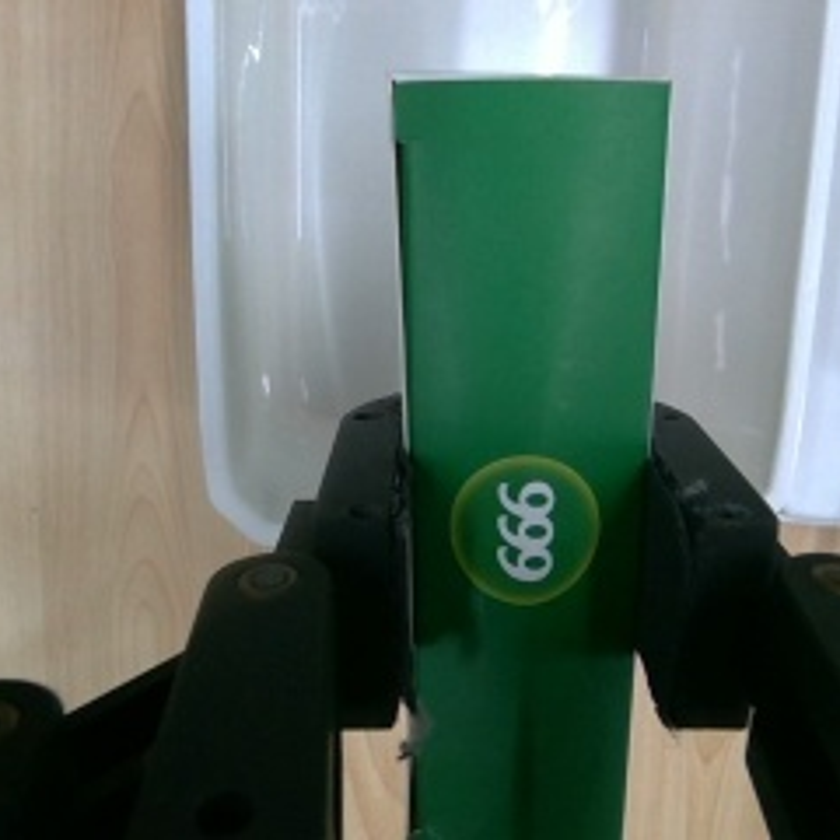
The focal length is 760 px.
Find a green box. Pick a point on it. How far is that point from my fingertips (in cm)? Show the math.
Where the fingertips would meet: pixel (510, 463), depth ≈ 11.2 cm
Green box: pixel (530, 155), depth ≈ 7.9 cm
Forward = object depth - fingertip depth = 7.9 - 11.2 = -3.3 cm
Right of the fingertips ≈ -0.1 cm
Down from the fingertips ≈ -3.4 cm
Distance = √(forward² + right² + down²) = √((-3.3)² + (-0.1)² + (-3.4)²) = 4.7 cm
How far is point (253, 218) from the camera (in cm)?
32.4
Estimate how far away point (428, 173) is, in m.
0.080
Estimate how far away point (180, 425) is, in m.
0.342
